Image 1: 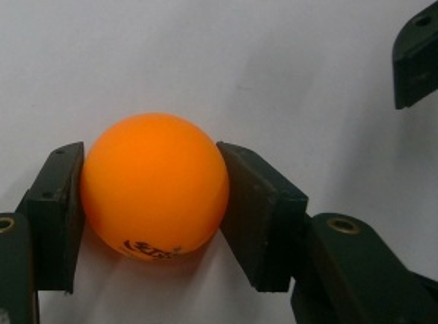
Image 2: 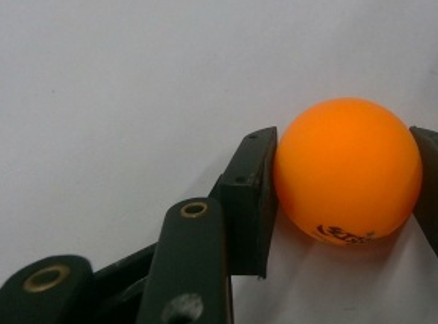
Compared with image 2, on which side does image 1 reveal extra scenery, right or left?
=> right
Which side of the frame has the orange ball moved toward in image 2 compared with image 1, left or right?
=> right
